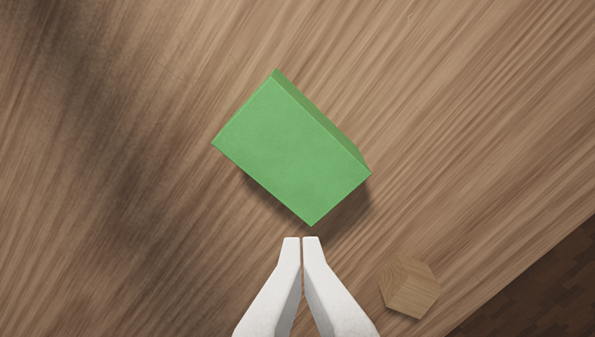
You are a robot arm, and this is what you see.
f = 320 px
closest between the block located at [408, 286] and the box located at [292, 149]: the box
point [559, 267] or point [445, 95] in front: point [445, 95]
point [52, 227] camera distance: 332 mm
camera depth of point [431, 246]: 344 mm
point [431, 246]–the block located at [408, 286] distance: 56 mm
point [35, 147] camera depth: 299 mm
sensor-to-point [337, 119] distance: 291 mm
